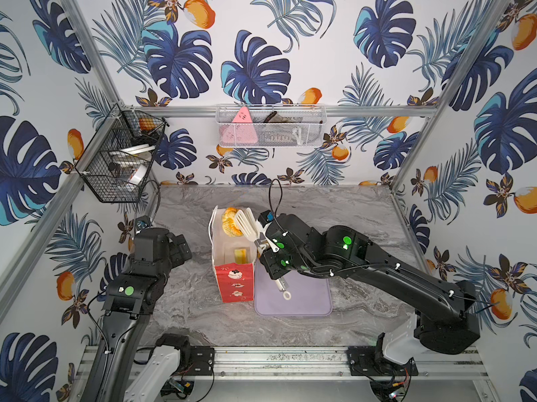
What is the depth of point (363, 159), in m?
1.137
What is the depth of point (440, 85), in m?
0.895
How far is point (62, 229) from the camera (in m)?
0.693
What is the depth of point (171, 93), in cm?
91.3
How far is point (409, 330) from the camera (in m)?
0.534
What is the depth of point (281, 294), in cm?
61.3
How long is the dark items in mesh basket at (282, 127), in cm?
18.0
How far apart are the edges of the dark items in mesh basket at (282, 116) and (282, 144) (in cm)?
11.1
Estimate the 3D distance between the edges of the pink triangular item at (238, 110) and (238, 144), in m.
0.119
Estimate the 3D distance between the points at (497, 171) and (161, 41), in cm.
107.5
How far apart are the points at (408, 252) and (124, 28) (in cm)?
125.9
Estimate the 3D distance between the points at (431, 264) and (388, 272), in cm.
77.3
